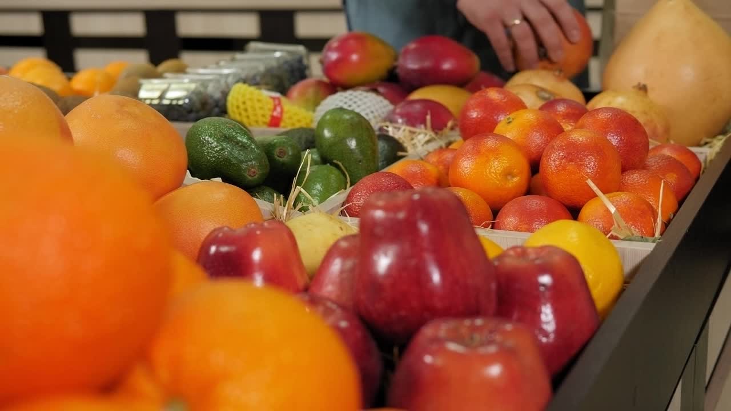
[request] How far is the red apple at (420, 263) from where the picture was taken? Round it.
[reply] 66 cm from the camera.
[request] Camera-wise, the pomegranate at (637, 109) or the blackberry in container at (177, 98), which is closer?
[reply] The pomegranate is nearer the lens.
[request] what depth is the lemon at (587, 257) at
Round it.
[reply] The camera is 81 cm from the lemon at (587, 257).
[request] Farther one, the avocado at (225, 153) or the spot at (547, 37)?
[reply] The spot at (547, 37) lies farther out.
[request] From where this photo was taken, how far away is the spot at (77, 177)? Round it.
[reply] About 57 cm from the camera.
